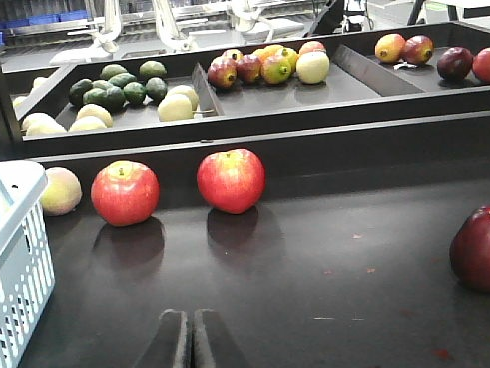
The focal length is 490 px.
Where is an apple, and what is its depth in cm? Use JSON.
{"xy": [126, 190], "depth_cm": 68.5}
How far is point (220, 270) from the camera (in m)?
0.603
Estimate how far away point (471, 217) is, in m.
0.503
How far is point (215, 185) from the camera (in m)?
0.696
